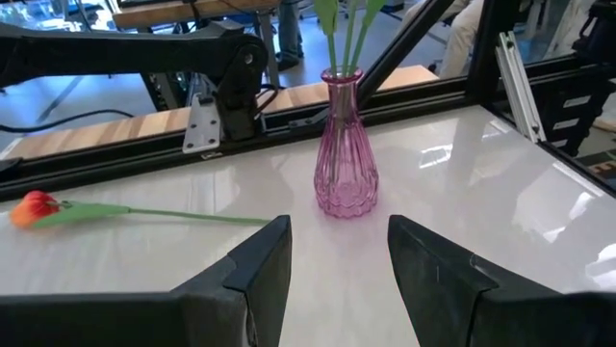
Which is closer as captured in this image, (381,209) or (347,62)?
(347,62)

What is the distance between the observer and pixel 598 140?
1674 mm

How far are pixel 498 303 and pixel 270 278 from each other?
47 mm

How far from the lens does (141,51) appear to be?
32.9cm

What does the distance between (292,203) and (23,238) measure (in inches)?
12.00

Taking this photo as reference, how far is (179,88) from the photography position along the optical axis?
1831mm

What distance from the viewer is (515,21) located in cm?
40.4

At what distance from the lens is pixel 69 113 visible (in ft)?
8.435

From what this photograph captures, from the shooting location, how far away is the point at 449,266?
6.8 centimetres

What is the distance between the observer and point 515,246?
28.1cm

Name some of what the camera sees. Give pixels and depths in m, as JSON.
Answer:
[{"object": "pink vase", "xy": [345, 145], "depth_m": 0.281}]

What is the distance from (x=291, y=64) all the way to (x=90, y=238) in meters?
2.790

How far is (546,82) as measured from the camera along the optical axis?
1.560 feet

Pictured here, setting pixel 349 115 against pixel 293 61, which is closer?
pixel 349 115

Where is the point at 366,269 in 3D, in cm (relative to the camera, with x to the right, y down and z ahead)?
(4.9, 8.3, 27.8)

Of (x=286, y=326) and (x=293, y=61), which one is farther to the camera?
(x=293, y=61)

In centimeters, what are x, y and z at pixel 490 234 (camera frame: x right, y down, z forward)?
(17.0, 5.5, 29.3)

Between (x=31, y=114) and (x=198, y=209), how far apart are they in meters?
3.226
